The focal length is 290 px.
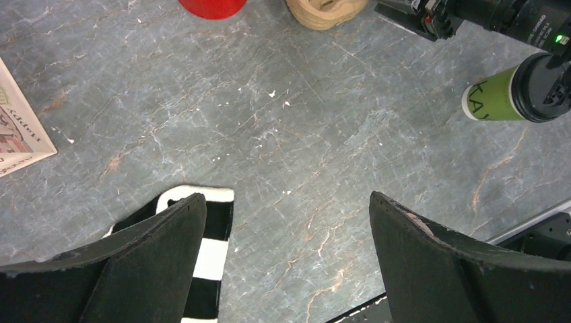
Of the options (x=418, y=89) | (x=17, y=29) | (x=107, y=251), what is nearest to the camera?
(x=107, y=251)

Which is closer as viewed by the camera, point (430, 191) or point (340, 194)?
point (340, 194)

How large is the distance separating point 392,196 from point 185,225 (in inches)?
15.75

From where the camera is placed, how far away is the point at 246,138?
412mm

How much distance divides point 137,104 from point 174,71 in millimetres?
65

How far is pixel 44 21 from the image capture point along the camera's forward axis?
1.176 ft

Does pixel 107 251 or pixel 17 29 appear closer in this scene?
pixel 107 251

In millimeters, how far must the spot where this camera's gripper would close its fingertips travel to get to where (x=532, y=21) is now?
277

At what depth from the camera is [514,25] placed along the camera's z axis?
10.38 inches

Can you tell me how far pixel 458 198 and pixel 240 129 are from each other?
377 millimetres

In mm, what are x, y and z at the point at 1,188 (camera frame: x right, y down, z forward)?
(-353, 32, 353)

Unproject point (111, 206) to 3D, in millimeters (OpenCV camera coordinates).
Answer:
(-234, 58, 379)

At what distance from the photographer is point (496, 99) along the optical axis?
0.410 metres

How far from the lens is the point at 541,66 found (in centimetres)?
36.7

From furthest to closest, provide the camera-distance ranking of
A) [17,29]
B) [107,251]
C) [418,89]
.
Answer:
[418,89] > [17,29] > [107,251]

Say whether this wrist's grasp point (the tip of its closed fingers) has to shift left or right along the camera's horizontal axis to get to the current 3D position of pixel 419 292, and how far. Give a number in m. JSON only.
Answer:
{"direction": "right", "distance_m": 0.043}

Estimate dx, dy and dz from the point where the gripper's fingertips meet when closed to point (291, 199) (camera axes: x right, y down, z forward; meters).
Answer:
(0.003, 0.036, 0.278)

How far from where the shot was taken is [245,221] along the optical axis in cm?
41.5

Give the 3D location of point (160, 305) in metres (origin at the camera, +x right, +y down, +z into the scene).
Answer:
(-0.043, 0.047, 0.095)

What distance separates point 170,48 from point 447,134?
1.454 ft

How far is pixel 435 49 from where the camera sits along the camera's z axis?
1.541 ft

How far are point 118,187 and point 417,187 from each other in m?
0.440

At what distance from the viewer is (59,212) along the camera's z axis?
0.367 m

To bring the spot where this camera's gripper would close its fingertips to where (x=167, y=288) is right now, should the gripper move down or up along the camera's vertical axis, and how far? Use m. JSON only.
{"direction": "down", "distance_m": 0.025}

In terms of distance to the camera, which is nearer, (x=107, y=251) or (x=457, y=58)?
(x=107, y=251)

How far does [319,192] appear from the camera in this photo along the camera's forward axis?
0.436 metres

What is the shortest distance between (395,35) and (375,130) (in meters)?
0.153
